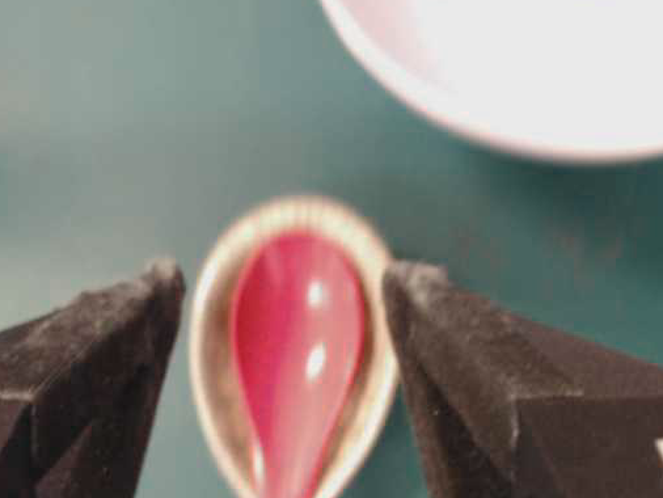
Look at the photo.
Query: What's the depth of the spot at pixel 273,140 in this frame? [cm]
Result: approximately 29.3 centimeters
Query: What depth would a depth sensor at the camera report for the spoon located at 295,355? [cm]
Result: approximately 25.2 centimeters
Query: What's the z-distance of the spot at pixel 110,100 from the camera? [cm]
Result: approximately 30.5 centimeters
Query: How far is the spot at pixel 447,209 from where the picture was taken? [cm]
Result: approximately 27.9 centimeters
